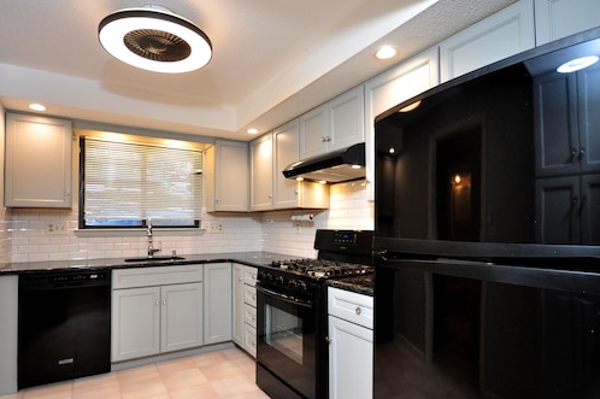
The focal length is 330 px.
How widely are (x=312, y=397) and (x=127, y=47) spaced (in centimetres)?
235

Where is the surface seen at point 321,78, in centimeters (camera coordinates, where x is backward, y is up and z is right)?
(-231, 81, 14)

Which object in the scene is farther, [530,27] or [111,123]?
[111,123]

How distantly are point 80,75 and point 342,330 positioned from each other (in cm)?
286

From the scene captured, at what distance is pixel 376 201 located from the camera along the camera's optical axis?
137 cm

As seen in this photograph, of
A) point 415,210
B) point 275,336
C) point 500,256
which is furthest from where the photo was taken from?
point 275,336

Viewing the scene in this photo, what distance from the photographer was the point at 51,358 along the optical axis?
2497mm

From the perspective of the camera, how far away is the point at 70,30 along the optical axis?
210 centimetres

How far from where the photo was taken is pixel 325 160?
7.96 feet

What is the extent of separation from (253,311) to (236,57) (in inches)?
83.1

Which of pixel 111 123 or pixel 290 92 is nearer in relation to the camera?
pixel 290 92

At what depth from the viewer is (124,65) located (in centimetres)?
258

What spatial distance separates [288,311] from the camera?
7.45 feet

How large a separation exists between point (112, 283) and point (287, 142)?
201 cm

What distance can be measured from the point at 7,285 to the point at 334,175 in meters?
2.67

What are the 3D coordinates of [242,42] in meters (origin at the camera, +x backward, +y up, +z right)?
(-2.29, 1.06, -0.40)

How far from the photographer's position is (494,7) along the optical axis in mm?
1578

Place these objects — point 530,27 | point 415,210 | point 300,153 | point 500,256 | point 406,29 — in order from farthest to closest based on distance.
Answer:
point 300,153 → point 406,29 → point 530,27 → point 415,210 → point 500,256

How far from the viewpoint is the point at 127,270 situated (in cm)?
282

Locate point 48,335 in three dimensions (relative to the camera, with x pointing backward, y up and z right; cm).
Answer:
(-249, -109, -200)

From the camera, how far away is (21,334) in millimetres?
2408

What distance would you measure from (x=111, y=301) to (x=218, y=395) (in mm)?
1232

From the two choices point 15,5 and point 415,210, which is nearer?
point 415,210
